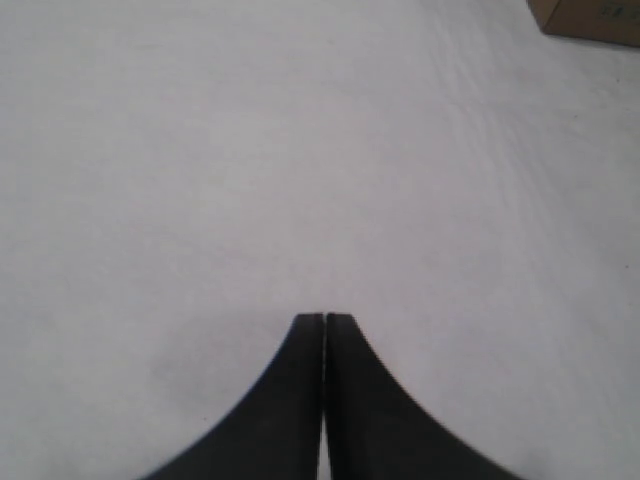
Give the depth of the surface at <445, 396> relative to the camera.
0.248 m

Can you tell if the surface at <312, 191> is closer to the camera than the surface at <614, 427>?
no

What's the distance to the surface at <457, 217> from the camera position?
0.304 m

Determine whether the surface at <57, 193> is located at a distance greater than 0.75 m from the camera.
no

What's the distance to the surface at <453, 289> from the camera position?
0.294 m

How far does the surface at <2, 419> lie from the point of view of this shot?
0.213 m

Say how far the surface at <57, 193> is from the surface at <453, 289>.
0.259 m

